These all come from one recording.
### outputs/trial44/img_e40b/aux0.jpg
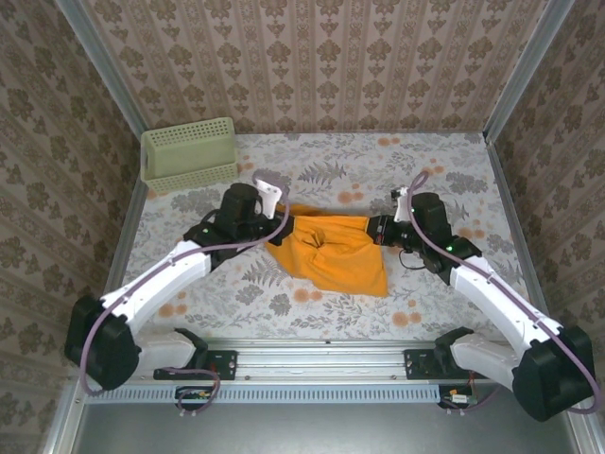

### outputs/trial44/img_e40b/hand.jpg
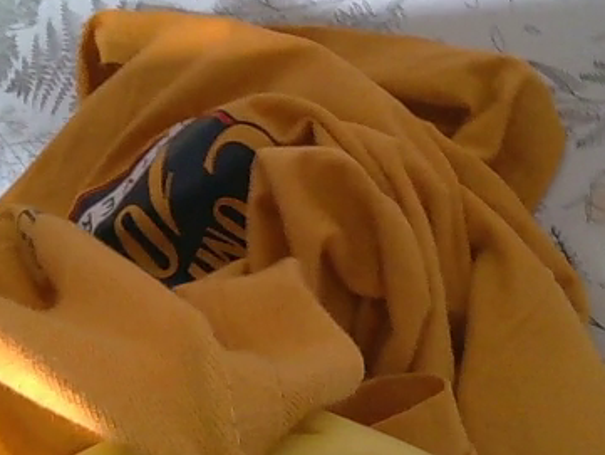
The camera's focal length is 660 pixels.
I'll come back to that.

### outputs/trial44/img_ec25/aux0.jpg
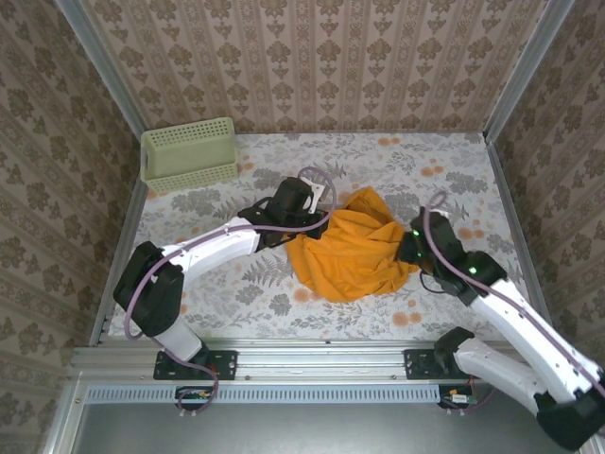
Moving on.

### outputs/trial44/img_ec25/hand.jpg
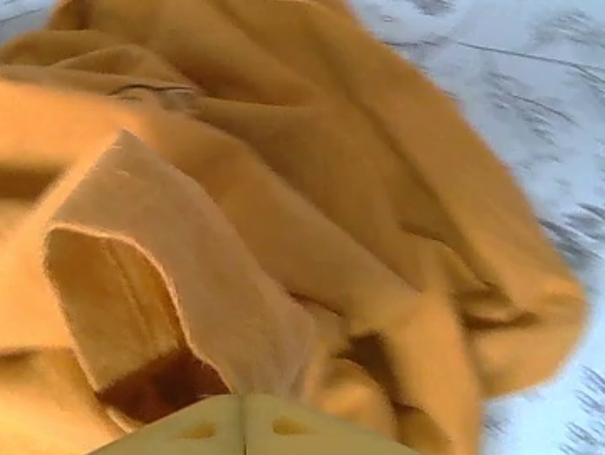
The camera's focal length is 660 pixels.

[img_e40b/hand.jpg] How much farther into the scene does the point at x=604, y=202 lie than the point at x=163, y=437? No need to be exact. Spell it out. Seven inches
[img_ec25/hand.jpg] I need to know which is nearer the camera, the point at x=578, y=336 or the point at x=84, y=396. The point at x=84, y=396
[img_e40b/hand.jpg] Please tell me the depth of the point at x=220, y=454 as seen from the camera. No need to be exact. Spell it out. Three inches
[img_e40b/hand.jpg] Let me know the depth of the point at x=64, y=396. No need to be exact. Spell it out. Three inches
